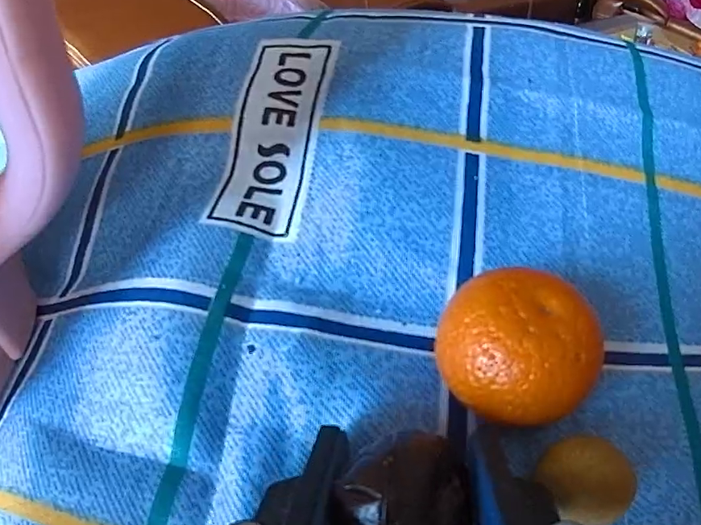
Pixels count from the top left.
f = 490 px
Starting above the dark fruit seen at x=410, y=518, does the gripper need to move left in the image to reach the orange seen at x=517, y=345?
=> no
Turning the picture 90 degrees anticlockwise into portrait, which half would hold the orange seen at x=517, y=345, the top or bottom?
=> top
